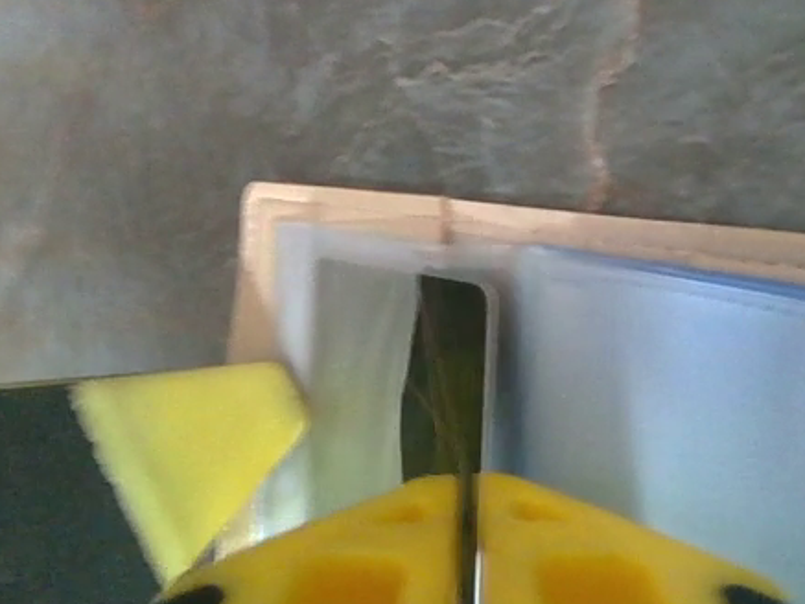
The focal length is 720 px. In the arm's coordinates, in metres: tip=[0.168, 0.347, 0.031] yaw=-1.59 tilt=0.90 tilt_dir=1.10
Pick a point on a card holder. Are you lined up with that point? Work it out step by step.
Card holder: at (649, 243)
Spot straight below the gripper: (538, 481)
Offset right in the picture ≈ 0.014 m
Offset up in the picture ≈ 0.034 m
Picture right, in the arm's axes = (cos(yaw), sin(yaw)) = (cos(-1.59), sin(-1.59)) = (-0.019, -1.000)
Picture up, in the arm's axes = (-sin(yaw), cos(yaw)) = (1.000, -0.019)
Move = offset right · picture right + offset up · picture up = 0.014 · (-0.019, -1.000) + 0.034 · (1.000, -0.019) = (0.034, -0.015) m
Target = tip + move = (0.168, 0.347) + (0.034, -0.015) = (0.202, 0.332) m
Distance to move = √(0.034² + (-0.015)²) = 0.037 m
Lined up (within 0.02 m)? 0.037 ≥ 0.02, so no
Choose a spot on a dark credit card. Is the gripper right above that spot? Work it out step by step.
Dark credit card: at (455, 363)
Spot straight below the gripper: (538, 481)
Offset right in the picture ≈ -0.015 m
Offset up in the picture ≈ 0.014 m
Picture right, in the arm's axes = (cos(yaw), sin(yaw)) = (cos(-1.59), sin(-1.59)) = (-0.019, -1.000)
Picture up, in the arm's axes = (-sin(yaw), cos(yaw)) = (1.000, -0.019)
Move = offset right · picture right + offset up · picture up = -0.015 · (-0.019, -1.000) + 0.014 · (1.000, -0.019) = (0.014, 0.015) m
Target = tip + move = (0.168, 0.347) + (0.014, 0.015) = (0.182, 0.362) m
Distance to move = √(0.014² + 0.015²) = 0.021 m
Lined up (within 0.02 m)? 0.021 ≥ 0.02, so no
